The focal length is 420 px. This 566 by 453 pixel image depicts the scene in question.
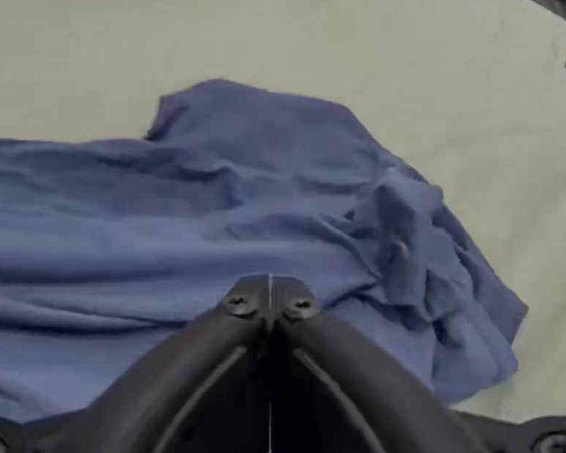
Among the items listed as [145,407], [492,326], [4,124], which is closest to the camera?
[145,407]

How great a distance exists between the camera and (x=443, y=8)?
67.2cm

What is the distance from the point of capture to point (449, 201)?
0.31 metres

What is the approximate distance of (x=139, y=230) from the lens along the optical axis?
10.41 inches

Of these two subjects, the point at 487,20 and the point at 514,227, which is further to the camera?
the point at 487,20

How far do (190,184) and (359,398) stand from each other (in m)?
0.24

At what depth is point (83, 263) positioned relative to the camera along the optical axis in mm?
239

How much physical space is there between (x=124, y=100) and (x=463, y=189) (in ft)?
1.10

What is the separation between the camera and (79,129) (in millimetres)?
357

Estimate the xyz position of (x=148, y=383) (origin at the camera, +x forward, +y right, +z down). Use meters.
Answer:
(0.077, -0.025, 0.031)

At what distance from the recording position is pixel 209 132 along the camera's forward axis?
29.8cm

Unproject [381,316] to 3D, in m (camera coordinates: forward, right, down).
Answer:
(0.224, 0.052, 0.050)

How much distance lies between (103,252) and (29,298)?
0.181 ft

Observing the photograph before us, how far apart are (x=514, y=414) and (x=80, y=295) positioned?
0.824 feet

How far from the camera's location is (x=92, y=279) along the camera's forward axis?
237mm

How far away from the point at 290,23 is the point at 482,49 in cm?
29.5

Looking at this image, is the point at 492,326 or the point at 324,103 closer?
the point at 492,326

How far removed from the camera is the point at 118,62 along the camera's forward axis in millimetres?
460

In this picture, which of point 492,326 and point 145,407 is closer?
point 145,407

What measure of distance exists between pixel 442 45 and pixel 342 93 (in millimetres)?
232

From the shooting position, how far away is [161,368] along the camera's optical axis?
8.0cm

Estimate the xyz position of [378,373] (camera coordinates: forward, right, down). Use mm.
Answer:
(79, 18, 29)

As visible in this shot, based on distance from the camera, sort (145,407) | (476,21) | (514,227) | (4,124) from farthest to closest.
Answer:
(476,21) → (4,124) → (514,227) → (145,407)
